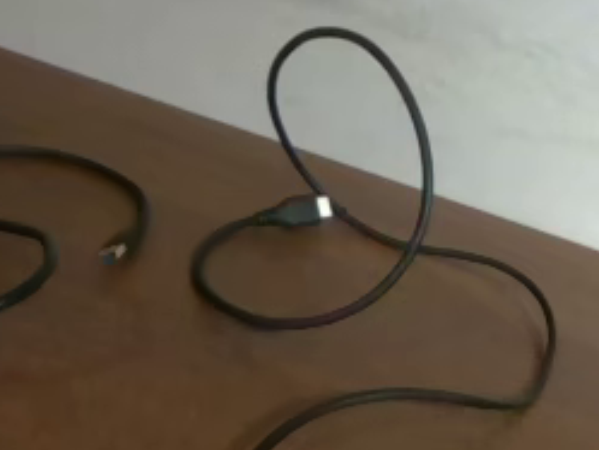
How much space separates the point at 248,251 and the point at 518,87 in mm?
243

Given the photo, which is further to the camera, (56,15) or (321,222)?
(56,15)

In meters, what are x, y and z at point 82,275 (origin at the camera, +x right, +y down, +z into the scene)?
(-0.113, 0.028, 0.434)

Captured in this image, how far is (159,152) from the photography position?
585 millimetres

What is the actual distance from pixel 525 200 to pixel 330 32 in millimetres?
199

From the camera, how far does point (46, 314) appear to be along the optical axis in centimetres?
39.9

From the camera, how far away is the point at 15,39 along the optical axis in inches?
26.85

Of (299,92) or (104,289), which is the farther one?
(299,92)

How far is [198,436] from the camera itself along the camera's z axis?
0.34m

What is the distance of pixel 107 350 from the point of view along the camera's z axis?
384 mm

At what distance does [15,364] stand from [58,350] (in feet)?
0.07

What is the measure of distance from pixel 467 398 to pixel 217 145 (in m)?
0.30

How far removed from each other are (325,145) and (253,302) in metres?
0.23

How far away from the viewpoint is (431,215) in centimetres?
59.5

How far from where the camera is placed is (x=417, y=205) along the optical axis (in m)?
0.61

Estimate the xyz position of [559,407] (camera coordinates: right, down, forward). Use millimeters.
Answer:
(145, 102, 415)

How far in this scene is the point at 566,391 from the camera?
430 millimetres

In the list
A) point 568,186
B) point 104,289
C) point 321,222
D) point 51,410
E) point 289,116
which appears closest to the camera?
point 51,410

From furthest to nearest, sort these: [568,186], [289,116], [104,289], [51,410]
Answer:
[289,116]
[568,186]
[104,289]
[51,410]

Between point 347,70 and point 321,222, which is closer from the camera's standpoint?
point 321,222

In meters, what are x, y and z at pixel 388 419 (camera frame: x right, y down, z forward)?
(0.045, 0.096, 0.379)

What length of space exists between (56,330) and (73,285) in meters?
0.04

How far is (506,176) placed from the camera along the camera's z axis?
23.84 inches
